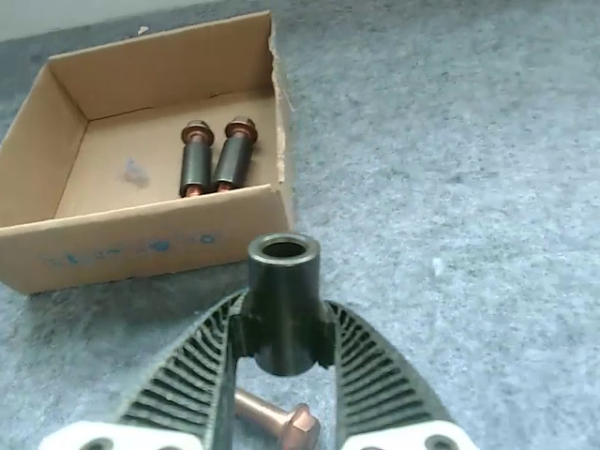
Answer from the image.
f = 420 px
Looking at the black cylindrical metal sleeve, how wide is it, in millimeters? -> 20 mm
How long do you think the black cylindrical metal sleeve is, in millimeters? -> 37 mm
